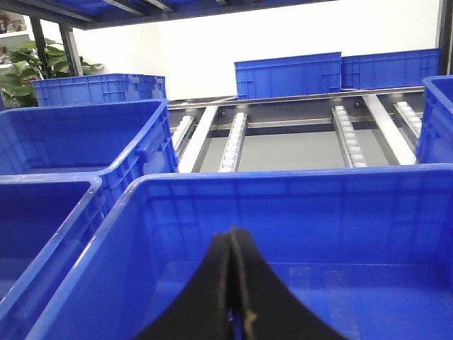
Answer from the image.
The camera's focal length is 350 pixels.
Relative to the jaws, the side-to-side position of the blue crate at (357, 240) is 18.0 cm right.
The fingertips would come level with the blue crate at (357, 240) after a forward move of 32.2 cm.
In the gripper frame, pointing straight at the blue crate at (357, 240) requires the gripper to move down.
